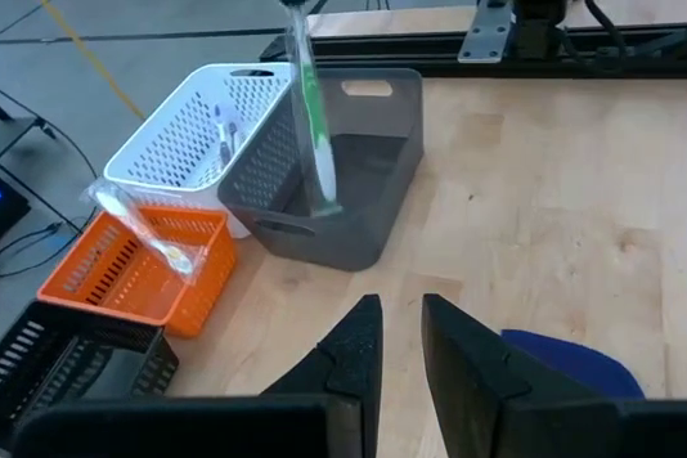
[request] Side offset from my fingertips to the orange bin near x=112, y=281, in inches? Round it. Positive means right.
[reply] -10
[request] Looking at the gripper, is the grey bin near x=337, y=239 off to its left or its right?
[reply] left
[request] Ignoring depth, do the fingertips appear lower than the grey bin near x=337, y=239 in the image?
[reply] yes
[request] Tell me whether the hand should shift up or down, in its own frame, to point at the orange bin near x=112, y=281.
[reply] down
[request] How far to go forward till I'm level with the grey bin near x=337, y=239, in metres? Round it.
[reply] 0.21
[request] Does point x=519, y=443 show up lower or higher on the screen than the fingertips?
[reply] lower
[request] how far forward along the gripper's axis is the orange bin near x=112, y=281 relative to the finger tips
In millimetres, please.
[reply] 283
